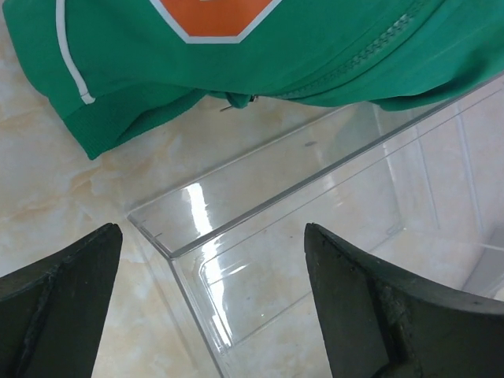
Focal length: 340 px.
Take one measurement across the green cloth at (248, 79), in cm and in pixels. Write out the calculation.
True size: about 23.9 cm
Opposite edges: (27, 79), (487, 79)
Apparent size = 487 - 27 = 460 px
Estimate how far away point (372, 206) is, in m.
0.31
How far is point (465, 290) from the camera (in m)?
0.38
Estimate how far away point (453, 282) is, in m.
0.37
